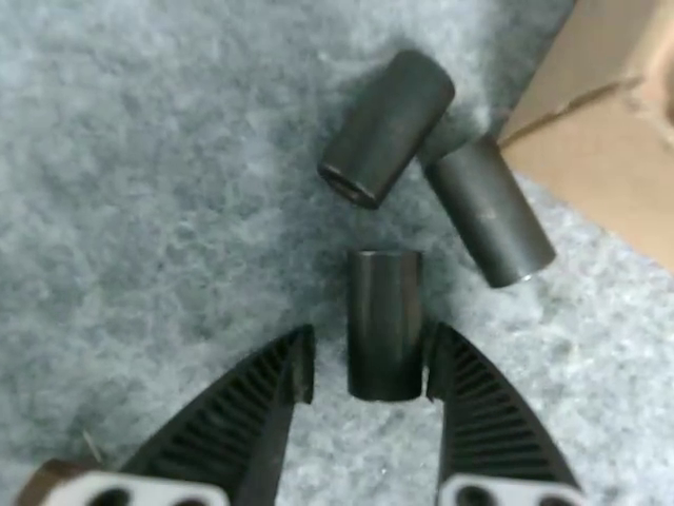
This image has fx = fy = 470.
<question>depth from camera for the cardboard box at pixel 600,137
Tell me briefly.</question>
<answer>Looks like 0.086 m.</answer>
<question>Compared to the point at 253,471, how much farther from the lens is the point at 323,159? Tell me briefly.</question>
<answer>My estimate is 0.025 m.</answer>
<question>does the point at 607,194 sit further than 0.2 m away from the lens
Yes or no?</question>
<answer>No</answer>
<question>Can you estimate how far the cardboard box at pixel 600,137 is from the point at 607,194? Tell me briefly.</question>
<answer>~0.025 m</answer>
<question>What is the depth value of the point at 198,233? Tell me briefly.</question>
<answer>Looks like 0.115 m.</answer>
<question>How far is the point at 324,136 from where the picture was taken? Tell me briefly.</question>
<answer>I'd say 0.117 m.</answer>
